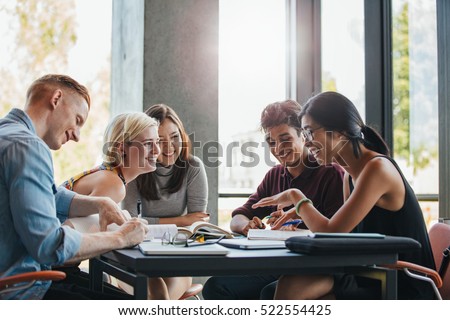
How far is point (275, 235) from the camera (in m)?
2.121
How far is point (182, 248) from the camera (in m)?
1.597
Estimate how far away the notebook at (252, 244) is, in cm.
182.6
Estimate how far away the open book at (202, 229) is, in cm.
234.1
